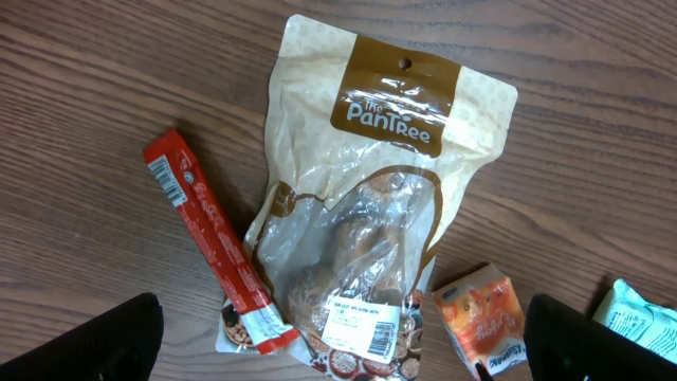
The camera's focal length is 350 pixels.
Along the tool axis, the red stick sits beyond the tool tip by 10.8 cm.
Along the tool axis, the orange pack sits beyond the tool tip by 10.6 cm.
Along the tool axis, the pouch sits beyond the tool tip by 11.6 cm.
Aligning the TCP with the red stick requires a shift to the left.
